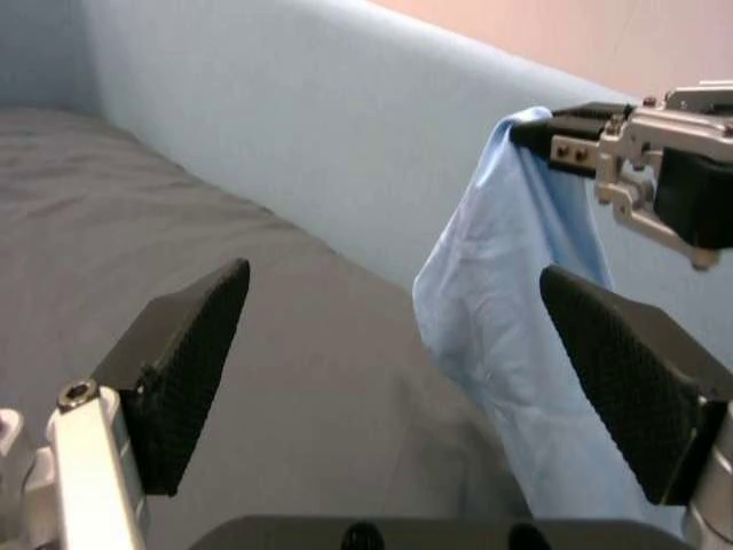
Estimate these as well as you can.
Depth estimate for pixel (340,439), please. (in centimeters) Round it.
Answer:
37 centimeters
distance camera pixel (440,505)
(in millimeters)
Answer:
353 millimeters
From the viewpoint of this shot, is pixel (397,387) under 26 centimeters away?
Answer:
no
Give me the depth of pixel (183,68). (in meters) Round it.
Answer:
0.81 meters
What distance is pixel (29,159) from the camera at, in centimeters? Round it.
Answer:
59 centimeters
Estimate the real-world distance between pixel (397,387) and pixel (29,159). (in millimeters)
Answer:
640 millimeters
